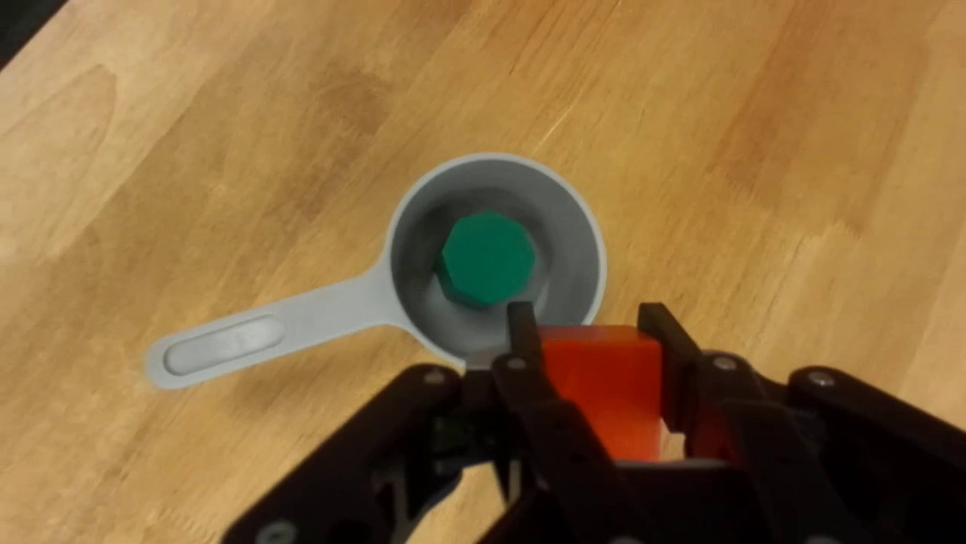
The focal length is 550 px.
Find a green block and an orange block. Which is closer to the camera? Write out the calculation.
Green block: pixel (484, 263), depth ≈ 22.6 cm
Orange block: pixel (601, 360), depth ≈ 14.8 cm
Compare the depths: 14.8 < 22.6
Closer: orange block
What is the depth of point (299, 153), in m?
0.263
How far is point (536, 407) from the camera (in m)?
0.102
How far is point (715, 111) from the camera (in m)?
0.309
